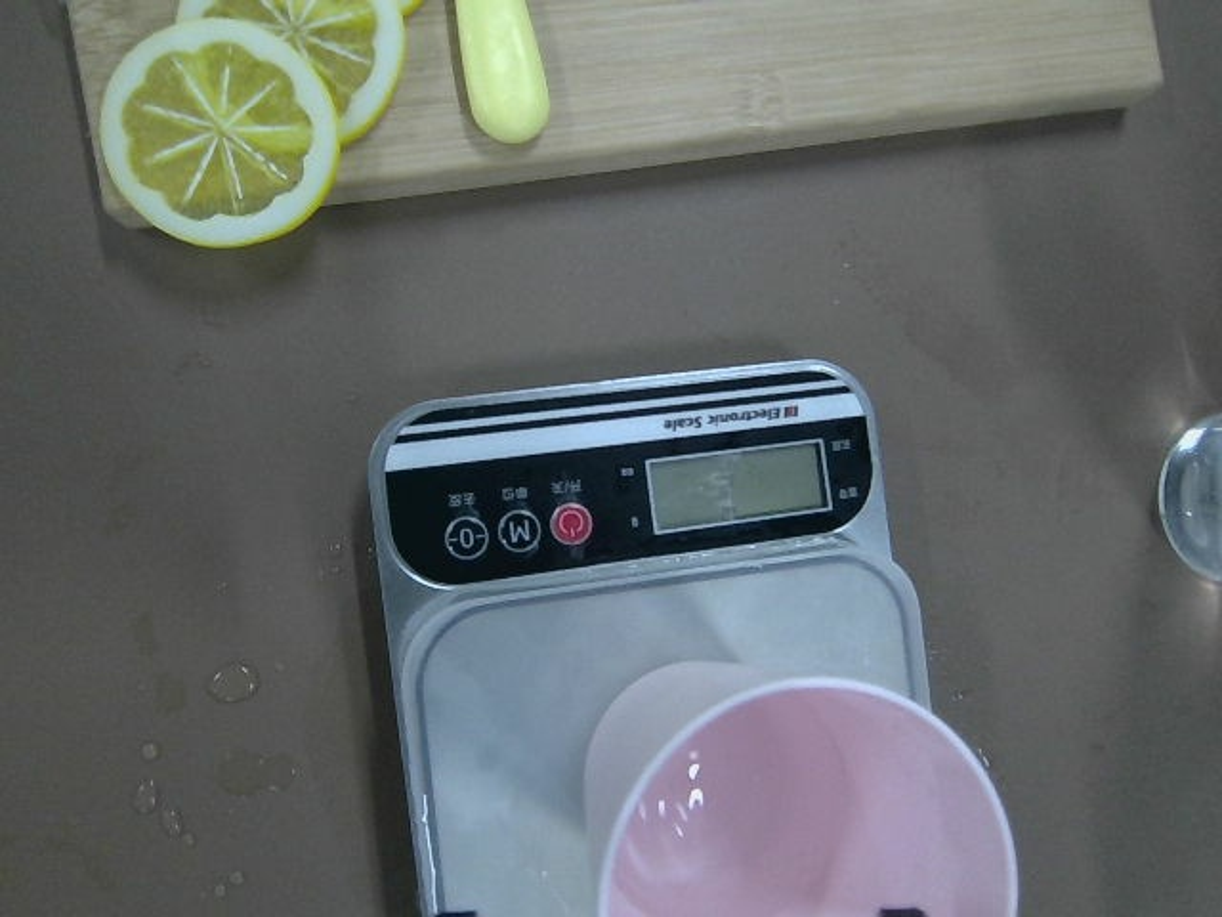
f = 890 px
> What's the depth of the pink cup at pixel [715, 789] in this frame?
It's 9.0 inches away.
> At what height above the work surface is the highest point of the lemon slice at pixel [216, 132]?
Its top is 1.1 inches up.
